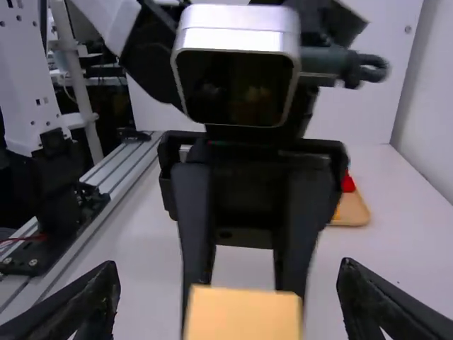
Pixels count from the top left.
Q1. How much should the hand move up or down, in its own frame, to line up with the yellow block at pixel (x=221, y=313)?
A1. 0.1 cm down

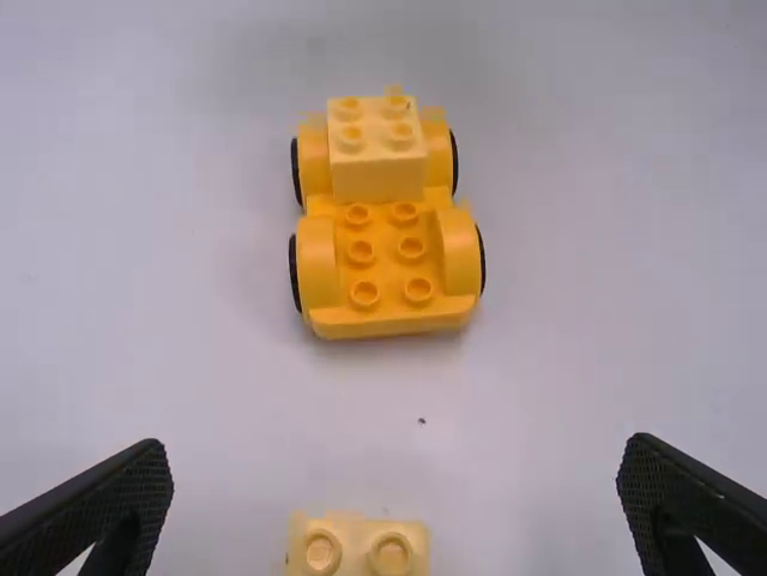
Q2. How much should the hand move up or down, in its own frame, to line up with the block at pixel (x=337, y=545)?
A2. 2.5 cm down

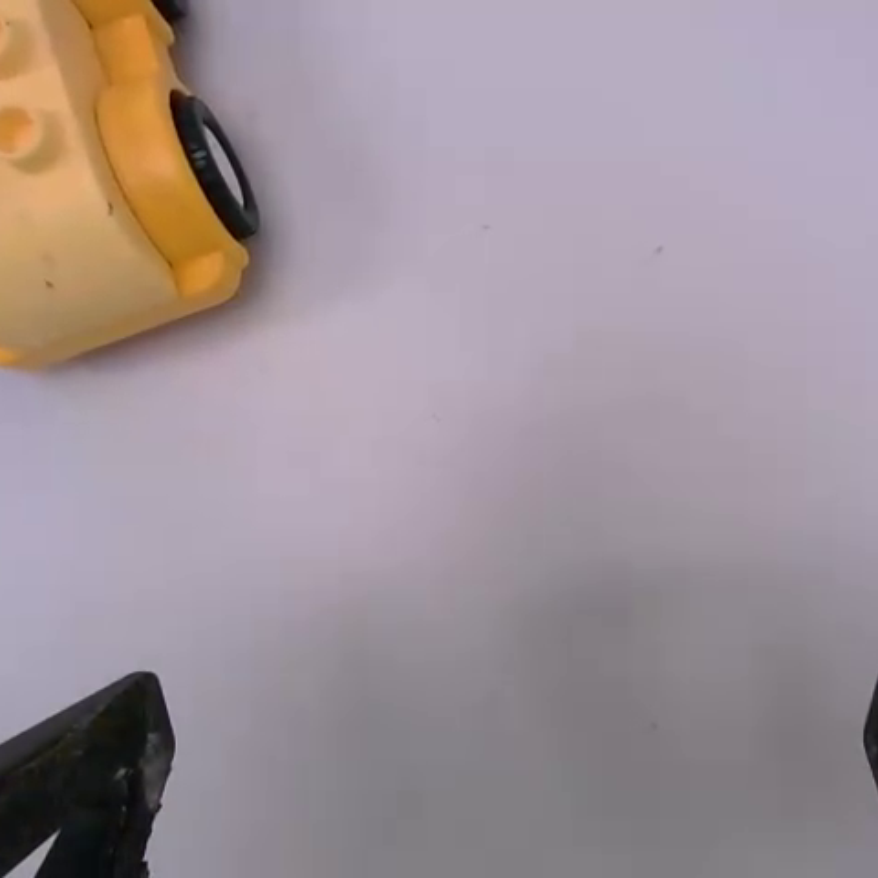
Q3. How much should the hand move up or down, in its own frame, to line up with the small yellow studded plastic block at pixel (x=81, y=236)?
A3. 5.3 cm up

